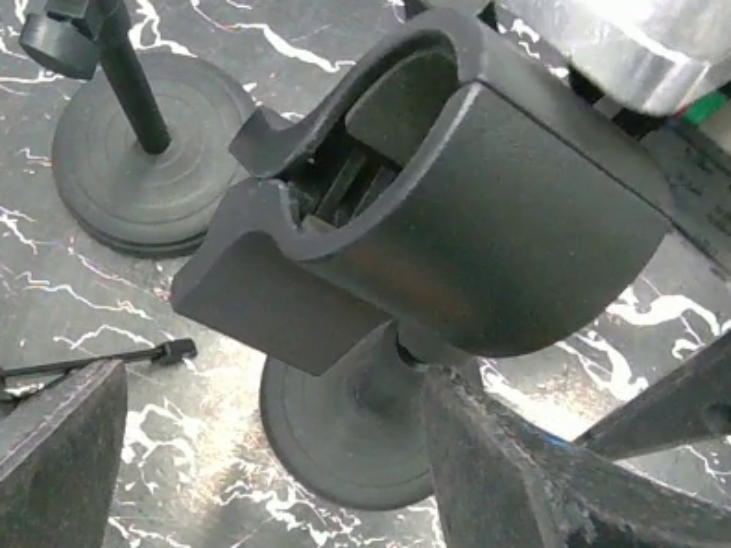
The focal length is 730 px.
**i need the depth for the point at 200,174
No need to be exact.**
~37 centimetres

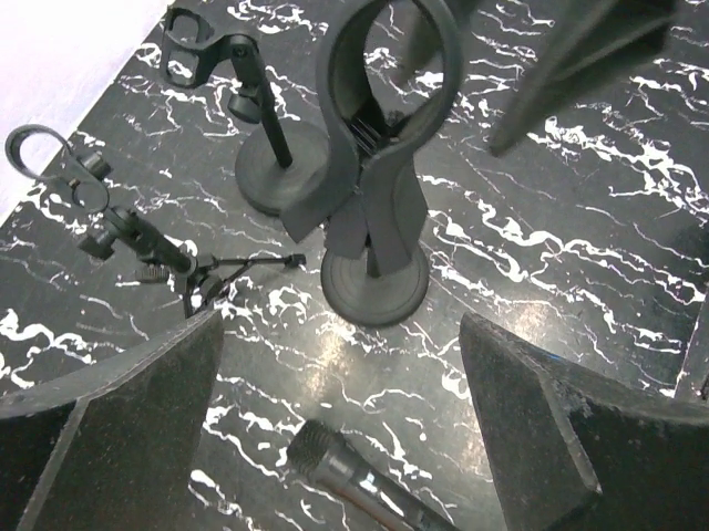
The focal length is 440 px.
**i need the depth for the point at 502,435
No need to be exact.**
~11 centimetres

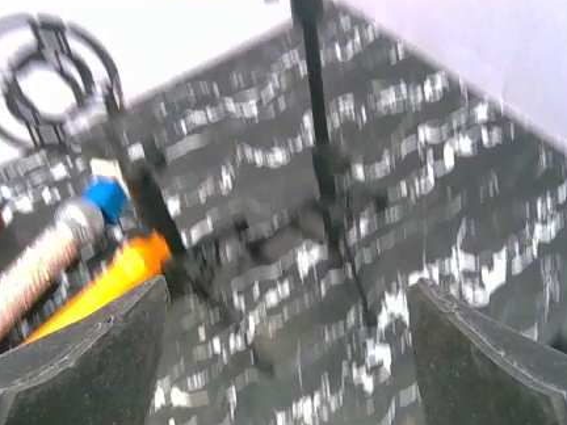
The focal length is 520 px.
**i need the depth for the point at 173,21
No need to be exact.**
~78 centimetres

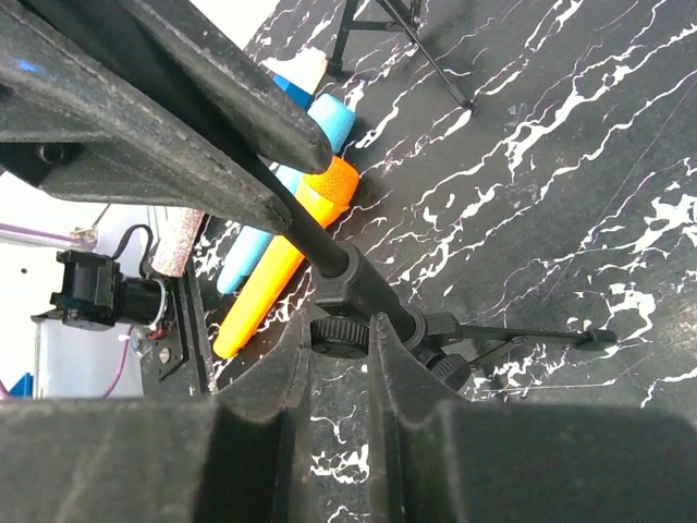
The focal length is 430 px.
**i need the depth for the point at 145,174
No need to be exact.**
~11 centimetres

